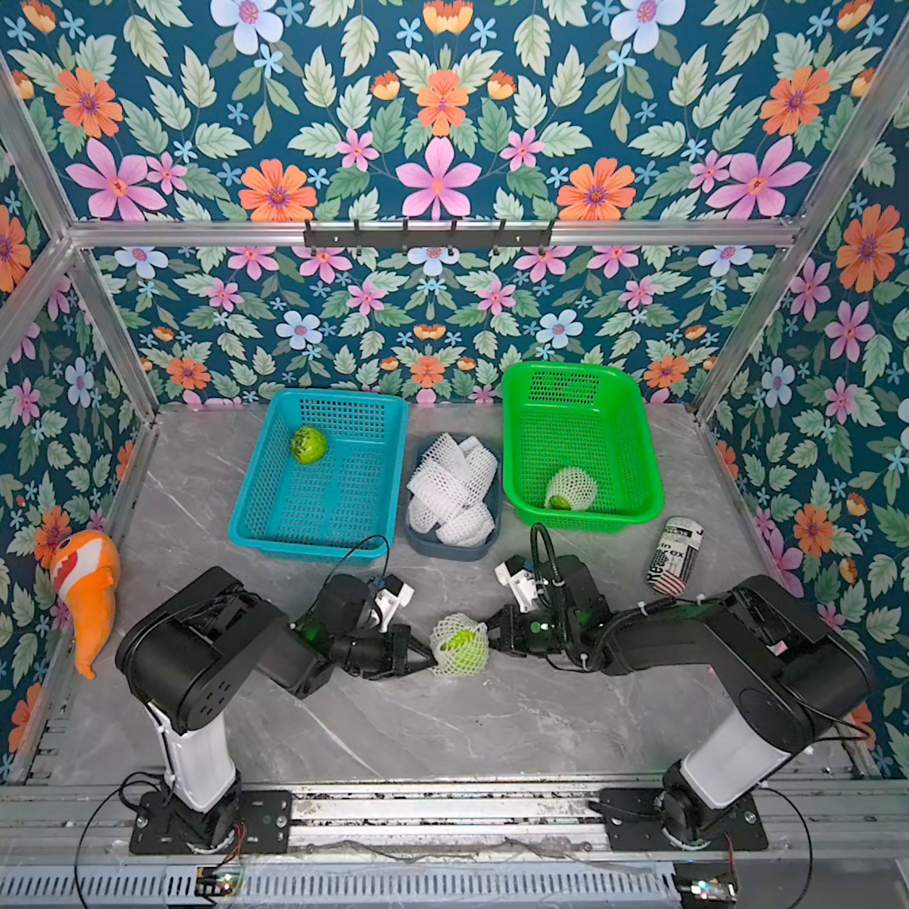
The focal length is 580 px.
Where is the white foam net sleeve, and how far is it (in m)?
(581, 489), 0.999 m
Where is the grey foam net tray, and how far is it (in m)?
(492, 499), 1.041 m
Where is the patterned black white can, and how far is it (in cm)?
(678, 538), 99.0 cm
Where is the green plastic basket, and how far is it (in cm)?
(579, 453), 113.7 cm
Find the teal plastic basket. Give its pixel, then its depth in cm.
(347, 503), 106.6 cm
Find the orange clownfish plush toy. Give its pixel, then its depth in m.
(86, 567), 0.903 m
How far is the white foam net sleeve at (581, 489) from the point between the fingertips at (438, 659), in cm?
37.7
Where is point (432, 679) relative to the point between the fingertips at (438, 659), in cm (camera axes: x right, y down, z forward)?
-0.9, 2.8, -0.5
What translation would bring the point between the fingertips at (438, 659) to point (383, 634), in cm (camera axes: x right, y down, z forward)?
-8.2, -5.0, -4.2
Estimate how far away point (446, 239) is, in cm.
93.8
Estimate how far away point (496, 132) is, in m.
0.840
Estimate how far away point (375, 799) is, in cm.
77.9
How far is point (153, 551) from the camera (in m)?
1.016
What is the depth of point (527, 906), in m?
0.697
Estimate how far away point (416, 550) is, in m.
1.002
